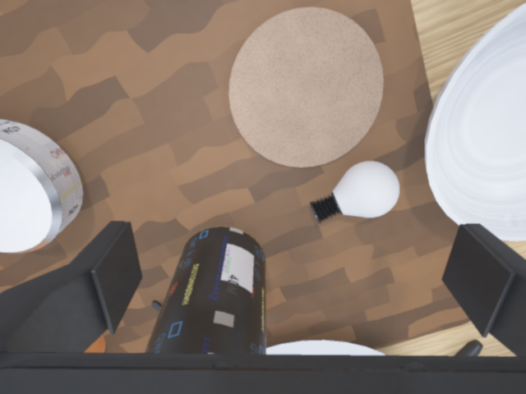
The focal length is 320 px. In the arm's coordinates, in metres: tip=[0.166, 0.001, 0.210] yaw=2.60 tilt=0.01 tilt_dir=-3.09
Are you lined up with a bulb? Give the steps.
Bulb: pixel (361, 193)
Where the gripper would land: (279, 148)
Gap right in the picture ≈ 0.049 m
Gap up in the picture ≈ -0.019 m
Picture right, in the arm's axes = (cos(yaw), sin(yaw)) = (cos(2.60), sin(2.60)) = (-0.857, 0.516)
Picture up, in the arm's axes = (-sin(yaw), cos(yaw)) = (-0.516, -0.857)
Move = gap right × picture right + gap up × picture up = 0.049 × (-0.857, 0.516) + (-0.019) × (-0.516, -0.857) = (-0.032, 0.042) m
Target = tip + move = (0.166, 0.001) + (-0.032, 0.042) = (0.134, 0.043) m
Distance to move = √((-0.032)² + 0.042²) = 0.053 m
Lined up (within 0.02 m)? 0.053 ≥ 0.02, so no
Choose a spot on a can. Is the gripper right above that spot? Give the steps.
Can: pixel (214, 297)
Where the gripper would land: (279, 148)
Gap right in the picture ≈ -0.037 m
Gap up in the picture ≈ -0.061 m
Picture right, in the arm's axes = (cos(yaw), sin(yaw)) = (cos(2.60), sin(2.60)) = (-0.857, 0.516)
Picture up, in the arm's axes = (-sin(yaw), cos(yaw)) = (-0.516, -0.857)
Move = gap right × picture right + gap up × picture up = -0.037 × (-0.857, 0.516) + (-0.061) × (-0.516, -0.857) = (0.063, 0.033) m
Target = tip + move = (0.166, 0.001) + (0.063, 0.033) = (0.229, 0.034) m
Distance to move = √(0.063² + 0.033²) = 0.071 m
Lined up (within 0.02 m)? 0.071 ≥ 0.02, so no
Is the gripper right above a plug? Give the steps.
Plug: pixel (471, 349)
Where the gripper would land: (279, 148)
Gap right in the picture ≈ 0.181 m
Gap up in the picture ≈ -0.191 m
Picture right, in the arm's axes = (cos(yaw), sin(yaw)) = (cos(2.60), sin(2.60)) = (-0.857, 0.516)
Picture up, in the arm's axes = (-sin(yaw), cos(yaw)) = (-0.516, -0.857)
Move = gap right × picture right + gap up × picture up = 0.181 × (-0.857, 0.516) + (-0.191) × (-0.516, -0.857) = (-0.057, 0.257) m
Target = tip + move = (0.166, 0.001) + (-0.057, 0.257) = (0.109, 0.258) m
Distance to move = √((-0.057)² + 0.257²) = 0.263 m
Lined up (within 0.02 m)? 0.263 ≥ 0.02, so no
